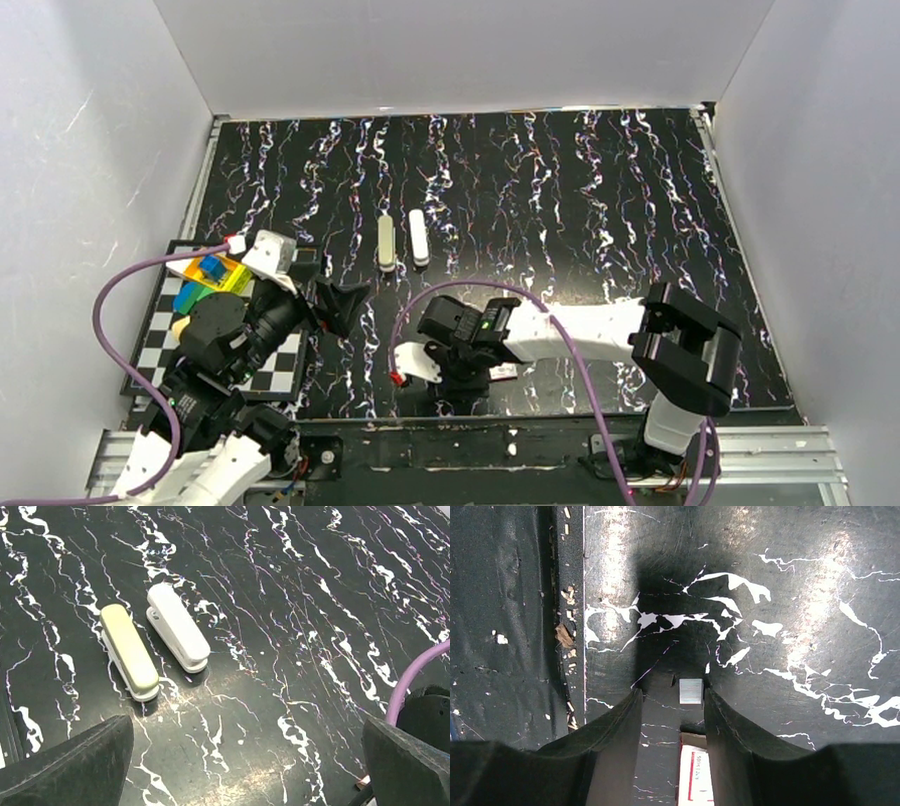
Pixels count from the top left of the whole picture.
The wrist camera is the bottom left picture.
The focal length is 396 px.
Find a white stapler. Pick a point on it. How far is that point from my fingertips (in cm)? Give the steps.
Where the fingertips would meet: pixel (247, 726), depth ≈ 14.9 cm
White stapler: pixel (177, 627), depth ≈ 44.0 cm
Ahead = object depth − fingertip depth = 44.0 − 14.9 = 29.1 cm
Right of the fingertips ≈ -8.1 cm
Down from the fingertips ≈ -7.5 cm
Total distance = √(ahead² + right² + down²) = √(29.1² + (-8.1)² + (-7.5)²) = 31.1 cm
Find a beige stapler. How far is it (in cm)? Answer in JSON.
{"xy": [130, 651], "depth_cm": 40.9}
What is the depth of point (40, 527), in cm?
52.9
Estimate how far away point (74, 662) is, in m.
0.44
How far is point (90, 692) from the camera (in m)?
0.42
